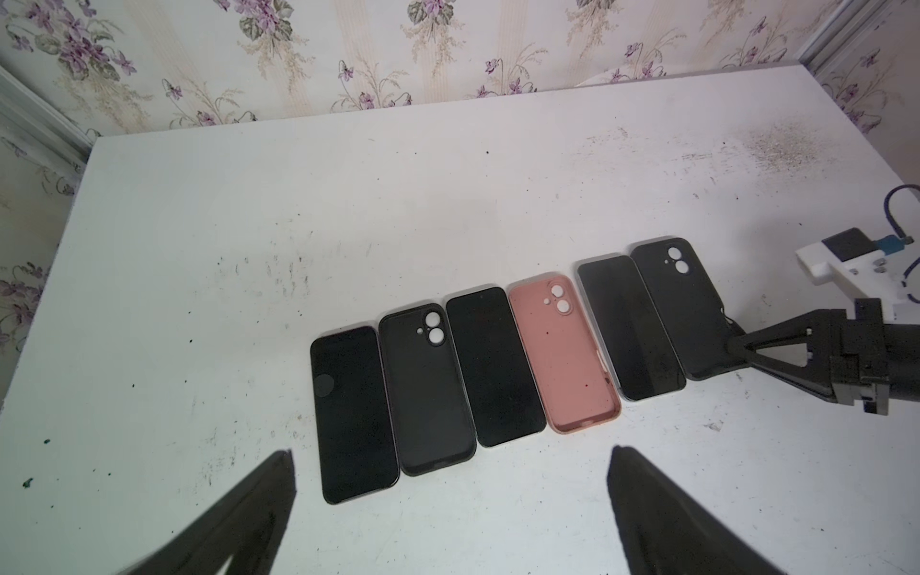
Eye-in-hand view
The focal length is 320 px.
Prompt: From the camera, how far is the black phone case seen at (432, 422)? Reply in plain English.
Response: Maybe 31.5 centimeters.

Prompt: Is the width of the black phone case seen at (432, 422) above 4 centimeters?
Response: yes

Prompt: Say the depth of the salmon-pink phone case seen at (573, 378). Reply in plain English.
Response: 33.7 centimeters, roughly.

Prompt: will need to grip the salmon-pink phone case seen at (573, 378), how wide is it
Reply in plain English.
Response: 7.5 centimeters, roughly.

